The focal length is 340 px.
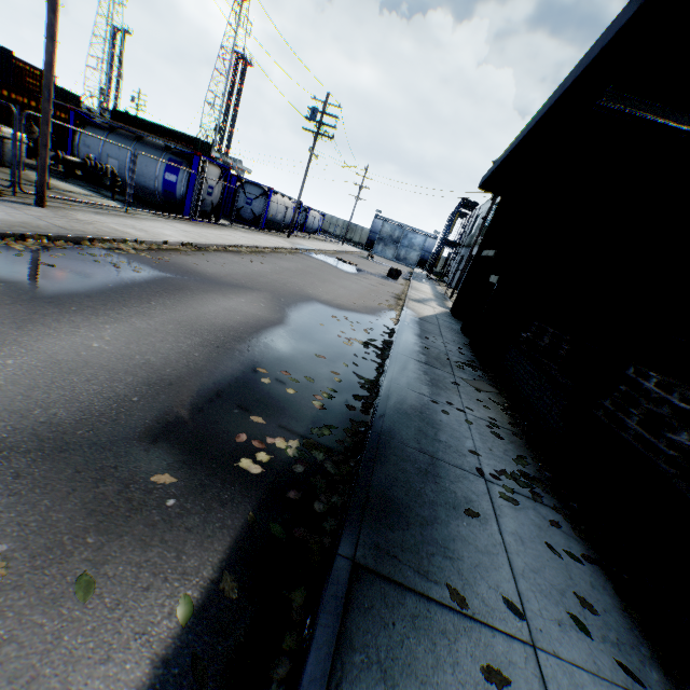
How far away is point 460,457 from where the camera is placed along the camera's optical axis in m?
4.43

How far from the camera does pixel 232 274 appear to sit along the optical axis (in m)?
10.3

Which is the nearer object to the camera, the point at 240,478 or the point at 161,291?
the point at 240,478

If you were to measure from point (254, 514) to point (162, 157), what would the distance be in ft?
61.2

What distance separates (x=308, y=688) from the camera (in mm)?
1750

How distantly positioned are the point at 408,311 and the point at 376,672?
12.5 metres

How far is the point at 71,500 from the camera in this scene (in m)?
2.43

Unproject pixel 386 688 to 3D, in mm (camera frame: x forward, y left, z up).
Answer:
(1862, -224, -1854)

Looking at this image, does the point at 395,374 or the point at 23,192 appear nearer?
the point at 395,374

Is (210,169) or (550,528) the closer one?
(550,528)

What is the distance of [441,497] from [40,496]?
3344 millimetres

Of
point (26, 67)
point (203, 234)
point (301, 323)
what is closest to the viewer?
point (301, 323)

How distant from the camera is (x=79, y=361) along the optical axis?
3.92 meters

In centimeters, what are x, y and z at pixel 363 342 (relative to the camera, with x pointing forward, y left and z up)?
(840, -46, 7)

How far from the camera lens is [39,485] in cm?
245

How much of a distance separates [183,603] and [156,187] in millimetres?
18984

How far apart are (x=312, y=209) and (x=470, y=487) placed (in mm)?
41632

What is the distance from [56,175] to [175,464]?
63.3 ft

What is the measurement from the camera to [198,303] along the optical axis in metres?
7.02

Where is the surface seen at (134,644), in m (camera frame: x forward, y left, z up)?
(1.84, 1.12, -1.59)

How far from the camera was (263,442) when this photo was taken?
3707 millimetres

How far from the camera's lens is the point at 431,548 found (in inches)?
113

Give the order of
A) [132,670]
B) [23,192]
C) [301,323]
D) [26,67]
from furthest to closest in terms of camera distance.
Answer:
[26,67] → [23,192] → [301,323] → [132,670]
